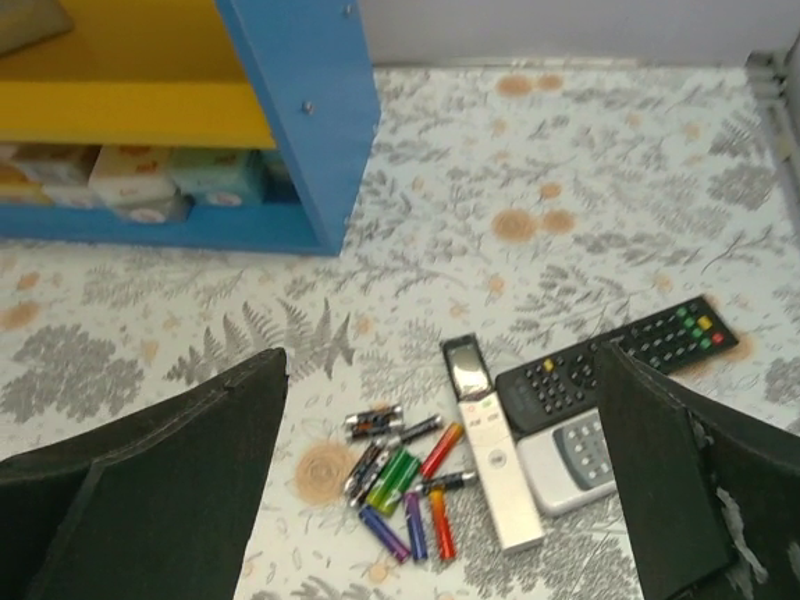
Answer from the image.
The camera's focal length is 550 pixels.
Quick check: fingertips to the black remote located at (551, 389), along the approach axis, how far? 4 inches
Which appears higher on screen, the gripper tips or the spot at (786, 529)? the gripper tips
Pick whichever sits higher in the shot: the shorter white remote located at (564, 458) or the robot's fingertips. the robot's fingertips
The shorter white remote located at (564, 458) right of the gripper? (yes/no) yes
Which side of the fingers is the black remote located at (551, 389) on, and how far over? 3 inches to the right
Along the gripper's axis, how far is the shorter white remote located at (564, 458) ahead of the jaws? 3 inches
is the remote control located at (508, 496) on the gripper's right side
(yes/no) yes
